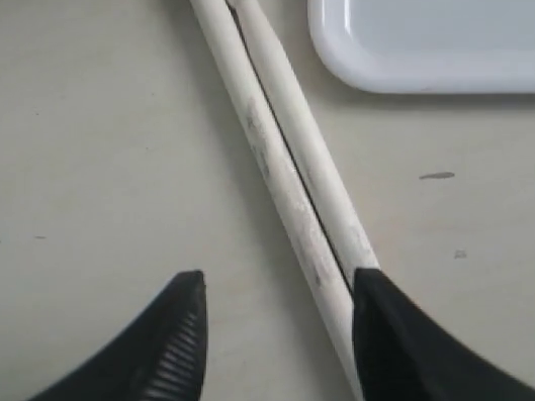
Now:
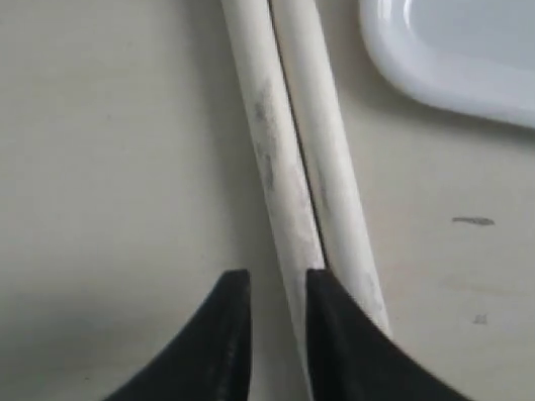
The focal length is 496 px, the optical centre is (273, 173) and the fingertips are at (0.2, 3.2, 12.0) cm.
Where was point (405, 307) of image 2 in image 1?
[394, 252]
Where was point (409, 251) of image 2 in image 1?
[386, 206]
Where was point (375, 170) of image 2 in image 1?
[347, 148]
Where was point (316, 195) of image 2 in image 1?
[303, 175]
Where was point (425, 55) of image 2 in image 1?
[368, 56]
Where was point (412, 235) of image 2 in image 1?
[387, 194]
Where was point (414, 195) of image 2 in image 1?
[383, 163]
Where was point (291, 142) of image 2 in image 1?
[277, 140]
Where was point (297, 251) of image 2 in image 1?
[296, 219]
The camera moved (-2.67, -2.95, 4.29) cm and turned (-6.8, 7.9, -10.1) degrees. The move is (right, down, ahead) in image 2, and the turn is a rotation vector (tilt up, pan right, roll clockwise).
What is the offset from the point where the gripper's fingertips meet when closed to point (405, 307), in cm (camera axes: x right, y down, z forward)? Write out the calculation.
In image 1: (394, 252)
Lens distortion: small
Without the rotation = (394, 252) rotated by (6.8, -7.9, 10.1) degrees = (313, 205)
Disparity in y = 205 - 307 = -102 px
Pixels from centre = 205 - 173 = 32 px
Depth = (focal length × move down - pixels from centre × move ahead) / disparity = (496 × (-2.95) - 32 × 4.29) / (-102) = (-1463.2 - 137.28) / (-102) = -1600.48 / (-102) = 15.7 cm
Right of the camera = (x - centre x) × depth / focal length = (405 - 273) × 15.7 / 496 = 4.2 cm
Down from the camera = (y - centre y) × depth / focal length = (307 - 173) × 15.7 / 496 = 4.2 cm
Offset = (right, down, depth) - fingertips = (4.2, 4.2, 15.7) - (0.2, 3.2, 12.0) = (4.0, 1.0, 3.7) cm
If I closed now, would that point be between the fingertips? no
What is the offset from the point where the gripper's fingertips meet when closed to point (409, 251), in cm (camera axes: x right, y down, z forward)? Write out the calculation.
In image 1: (386, 206)
Lens distortion: small
Without the rotation = (386, 206) rotated by (6.8, -7.9, 10.1) degrees = (314, 160)
Disparity in x = 314 - 409 = -95 px
Pixels from centre = 314 - 273 = 41 px
Depth = (focal length × move right - pixels from centre × move ahead) / disparity = (496 × (-2.67) - 41 × 4.29) / (-95) = (-1324.32 - 175.89) / (-95) = -1500.21 / (-95) = 15.8 cm
Right of the camera = (x - centre x) × depth / focal length = (409 - 273) × 15.8 / 496 = 4.3 cm
Down from the camera = (y - centre y) × depth / focal length = (251 - 173) × 15.8 / 496 = 2.5 cm
Offset = (right, down, depth) - fingertips = (4.3, 2.5, 15.8) - (0.2, 3.2, 12.0) = (4.1, -0.7, 3.8) cm
If I closed now, would that point be between the fingertips? no
